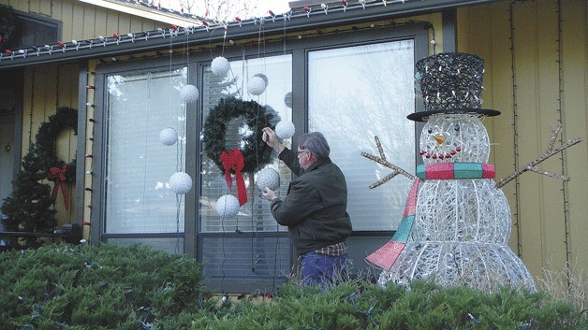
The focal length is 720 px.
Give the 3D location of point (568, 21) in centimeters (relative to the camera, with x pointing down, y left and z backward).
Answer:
(-122, -232, -609)

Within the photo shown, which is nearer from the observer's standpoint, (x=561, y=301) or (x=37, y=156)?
(x=561, y=301)

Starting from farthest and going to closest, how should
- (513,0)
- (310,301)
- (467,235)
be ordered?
1. (513,0)
2. (467,235)
3. (310,301)

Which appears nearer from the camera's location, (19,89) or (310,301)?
(310,301)

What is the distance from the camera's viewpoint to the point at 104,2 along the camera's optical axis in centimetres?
871

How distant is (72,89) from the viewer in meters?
8.65

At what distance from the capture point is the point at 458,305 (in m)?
2.25

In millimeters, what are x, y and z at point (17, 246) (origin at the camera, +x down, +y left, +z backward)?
(779, 2645, -6902)

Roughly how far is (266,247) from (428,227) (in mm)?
2299

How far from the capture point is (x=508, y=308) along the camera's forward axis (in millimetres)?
2221

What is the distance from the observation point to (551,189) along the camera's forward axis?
19.6 feet

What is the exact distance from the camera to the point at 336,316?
229 centimetres

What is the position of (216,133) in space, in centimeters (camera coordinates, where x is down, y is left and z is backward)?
(-28, 69, -642)

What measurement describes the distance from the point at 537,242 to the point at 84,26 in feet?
19.2

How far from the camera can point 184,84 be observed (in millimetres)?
6816

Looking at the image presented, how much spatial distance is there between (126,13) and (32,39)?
46.0 inches

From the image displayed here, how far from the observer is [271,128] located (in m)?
6.20

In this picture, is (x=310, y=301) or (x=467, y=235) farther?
(x=467, y=235)

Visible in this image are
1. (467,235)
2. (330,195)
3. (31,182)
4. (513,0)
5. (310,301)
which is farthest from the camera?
(31,182)

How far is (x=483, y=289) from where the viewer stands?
3.34 meters

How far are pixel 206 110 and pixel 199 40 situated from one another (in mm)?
651

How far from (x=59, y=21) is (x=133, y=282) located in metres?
6.21

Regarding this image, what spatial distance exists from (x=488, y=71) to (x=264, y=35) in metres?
1.98
